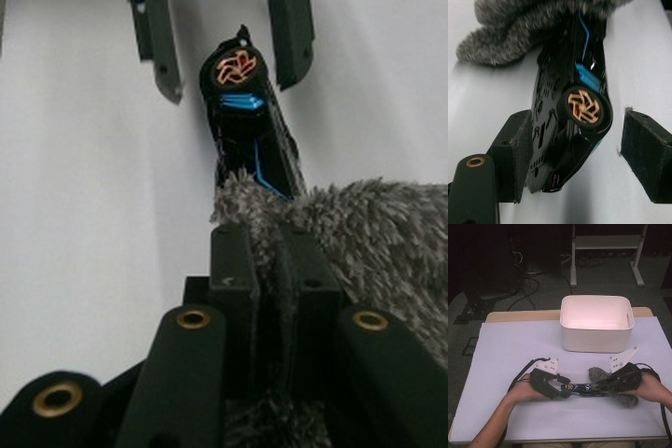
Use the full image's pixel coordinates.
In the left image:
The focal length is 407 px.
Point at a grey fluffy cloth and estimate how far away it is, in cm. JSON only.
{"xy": [417, 271], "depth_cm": 10.3}
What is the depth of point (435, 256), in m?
0.102
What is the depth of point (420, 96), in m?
0.226
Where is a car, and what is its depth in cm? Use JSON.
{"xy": [245, 120], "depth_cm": 14.4}
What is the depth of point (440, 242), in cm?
10.3
